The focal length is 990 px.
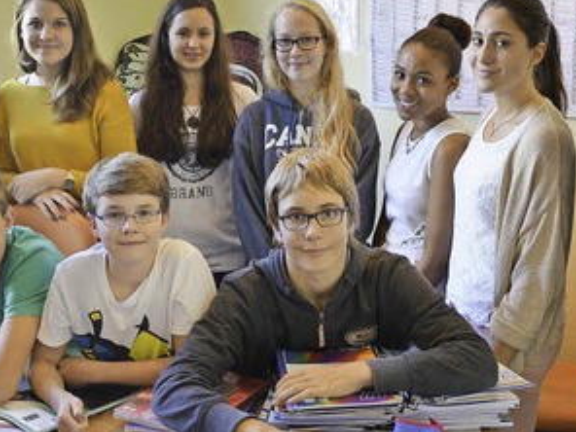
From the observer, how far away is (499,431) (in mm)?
1887

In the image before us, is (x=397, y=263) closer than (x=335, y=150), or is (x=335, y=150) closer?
(x=397, y=263)

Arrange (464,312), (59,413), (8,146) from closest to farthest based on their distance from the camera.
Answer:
(59,413) < (464,312) < (8,146)

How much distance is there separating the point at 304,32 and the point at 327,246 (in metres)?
0.71

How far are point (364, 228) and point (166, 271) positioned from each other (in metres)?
0.71

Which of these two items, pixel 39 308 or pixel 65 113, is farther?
pixel 65 113

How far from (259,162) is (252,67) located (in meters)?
1.29

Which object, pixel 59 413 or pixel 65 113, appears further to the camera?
pixel 65 113

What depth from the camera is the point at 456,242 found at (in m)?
2.15

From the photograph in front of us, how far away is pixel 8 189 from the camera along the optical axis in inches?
95.1

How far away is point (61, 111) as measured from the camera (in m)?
2.46

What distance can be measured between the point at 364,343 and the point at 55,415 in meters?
0.58

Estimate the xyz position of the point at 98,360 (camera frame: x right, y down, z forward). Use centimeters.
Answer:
(-37, 28, 194)

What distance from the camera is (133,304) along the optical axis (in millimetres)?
1942

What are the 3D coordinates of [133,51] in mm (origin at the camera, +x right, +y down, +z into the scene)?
(-561, -596, 3609)

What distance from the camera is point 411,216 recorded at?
2.32 m

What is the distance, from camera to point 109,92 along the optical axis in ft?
8.20

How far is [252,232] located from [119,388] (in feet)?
1.85

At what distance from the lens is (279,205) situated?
1.84m

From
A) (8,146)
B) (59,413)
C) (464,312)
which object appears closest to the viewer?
(59,413)

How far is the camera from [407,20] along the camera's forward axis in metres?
3.24

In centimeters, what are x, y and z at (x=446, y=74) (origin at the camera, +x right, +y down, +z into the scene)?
(38, -33, 236)

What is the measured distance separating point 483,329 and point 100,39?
6.67ft
